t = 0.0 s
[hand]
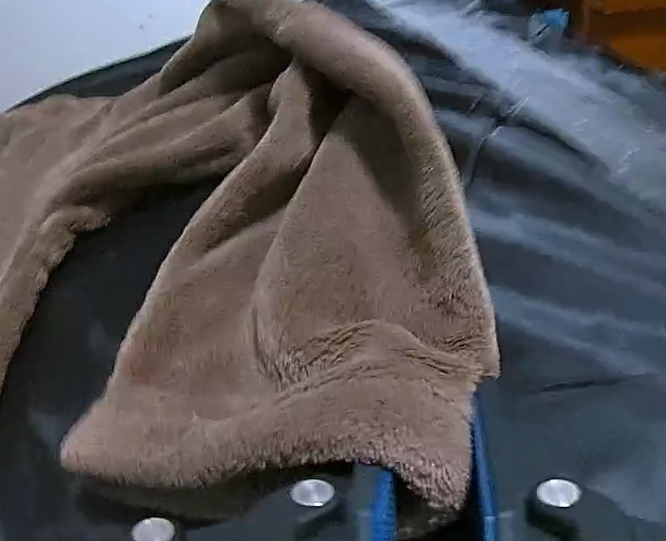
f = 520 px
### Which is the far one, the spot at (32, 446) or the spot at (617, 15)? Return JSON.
{"result": "spot at (617, 15)"}

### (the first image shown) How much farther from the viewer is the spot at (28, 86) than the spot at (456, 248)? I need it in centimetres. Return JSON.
{"result_cm": 140.9}

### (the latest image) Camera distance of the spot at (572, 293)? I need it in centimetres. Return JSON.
{"result_cm": 15.0}

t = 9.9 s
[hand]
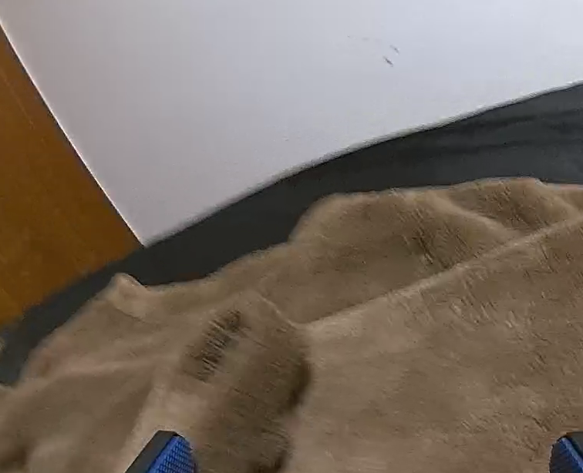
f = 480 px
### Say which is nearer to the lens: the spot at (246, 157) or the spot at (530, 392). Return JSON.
{"result": "spot at (530, 392)"}

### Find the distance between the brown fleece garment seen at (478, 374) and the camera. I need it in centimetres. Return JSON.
{"result_cm": 16.8}

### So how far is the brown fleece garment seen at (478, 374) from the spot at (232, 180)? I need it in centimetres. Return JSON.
{"result_cm": 169.6}

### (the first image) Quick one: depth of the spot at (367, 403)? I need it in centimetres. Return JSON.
{"result_cm": 10.2}

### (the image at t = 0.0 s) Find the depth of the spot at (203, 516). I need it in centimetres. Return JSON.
{"result_cm": 11.6}

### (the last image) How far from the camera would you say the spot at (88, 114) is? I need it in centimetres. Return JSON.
{"result_cm": 175.1}

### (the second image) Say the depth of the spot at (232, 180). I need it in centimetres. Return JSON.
{"result_cm": 181.5}

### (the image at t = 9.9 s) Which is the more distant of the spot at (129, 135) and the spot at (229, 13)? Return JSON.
{"result": "spot at (129, 135)"}

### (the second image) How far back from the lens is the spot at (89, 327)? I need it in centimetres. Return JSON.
{"result_cm": 41.2}

